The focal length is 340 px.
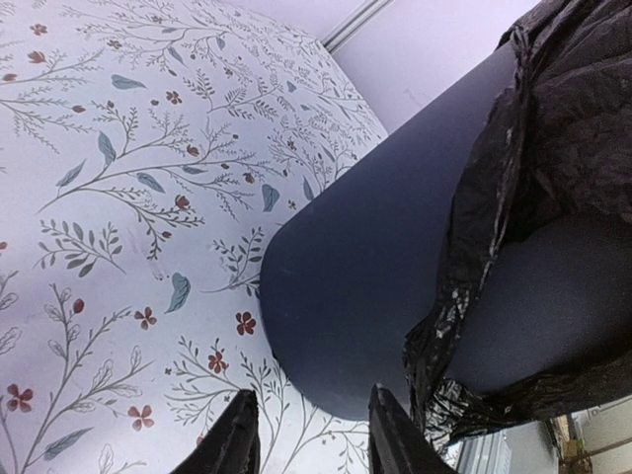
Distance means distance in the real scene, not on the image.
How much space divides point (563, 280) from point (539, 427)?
82.3 cm

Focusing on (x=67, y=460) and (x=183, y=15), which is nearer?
(x=67, y=460)

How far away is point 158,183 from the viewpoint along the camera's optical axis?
215mm

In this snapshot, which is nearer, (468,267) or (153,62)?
(468,267)

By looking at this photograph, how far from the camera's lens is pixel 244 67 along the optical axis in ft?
1.237

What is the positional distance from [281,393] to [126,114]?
0.755ft

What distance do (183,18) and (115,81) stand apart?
180mm

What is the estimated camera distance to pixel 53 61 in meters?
0.182

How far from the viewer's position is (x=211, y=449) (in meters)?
0.060

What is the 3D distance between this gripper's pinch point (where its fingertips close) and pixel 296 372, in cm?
11.9

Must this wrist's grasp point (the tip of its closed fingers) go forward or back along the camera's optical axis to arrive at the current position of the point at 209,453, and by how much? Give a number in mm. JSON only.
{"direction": "back", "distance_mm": 35}

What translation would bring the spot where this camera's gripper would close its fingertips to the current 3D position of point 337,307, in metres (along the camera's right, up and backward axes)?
(0.012, 0.014, -0.072)

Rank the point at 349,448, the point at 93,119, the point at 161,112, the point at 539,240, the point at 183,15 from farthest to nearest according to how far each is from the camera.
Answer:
1. the point at 183,15
2. the point at 161,112
3. the point at 349,448
4. the point at 93,119
5. the point at 539,240

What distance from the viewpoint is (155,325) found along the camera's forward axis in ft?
0.555

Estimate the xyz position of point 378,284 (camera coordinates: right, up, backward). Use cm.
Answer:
(2.9, -2.3, -14.4)

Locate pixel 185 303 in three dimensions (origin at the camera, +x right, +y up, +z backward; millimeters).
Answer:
(-77, -43, -189)

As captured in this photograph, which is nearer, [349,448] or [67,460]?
[67,460]

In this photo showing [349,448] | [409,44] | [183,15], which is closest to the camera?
[349,448]

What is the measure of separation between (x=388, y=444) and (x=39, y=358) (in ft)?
0.503

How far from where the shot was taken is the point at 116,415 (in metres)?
0.129

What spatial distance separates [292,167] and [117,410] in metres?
0.274

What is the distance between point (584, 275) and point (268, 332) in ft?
0.614

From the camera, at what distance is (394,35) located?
652 mm

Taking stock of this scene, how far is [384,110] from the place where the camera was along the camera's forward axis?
0.718 meters

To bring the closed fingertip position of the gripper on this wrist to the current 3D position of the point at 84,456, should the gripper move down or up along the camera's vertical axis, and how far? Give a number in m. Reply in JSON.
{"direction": "down", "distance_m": 0.052}

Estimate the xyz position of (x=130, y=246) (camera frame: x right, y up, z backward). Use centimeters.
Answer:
(-10.8, -0.8, -17.9)

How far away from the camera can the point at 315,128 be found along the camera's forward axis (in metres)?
0.426
